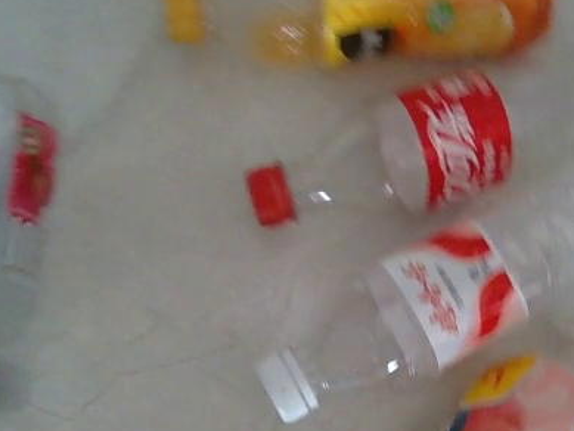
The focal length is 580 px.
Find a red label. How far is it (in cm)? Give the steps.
Location: (459, 112)
Opposite edges: (446, 78), (475, 193)
Apparent size = √((475 - 446)² + (193 - 78)²) = 119 px
Physical size ≈ 5.7 cm
Depth = focal length · physical size / apparent size = 580 · 5.7 / 119 = 27.8 cm
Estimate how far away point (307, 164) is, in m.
0.327
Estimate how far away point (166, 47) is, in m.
0.334
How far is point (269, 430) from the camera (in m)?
0.301
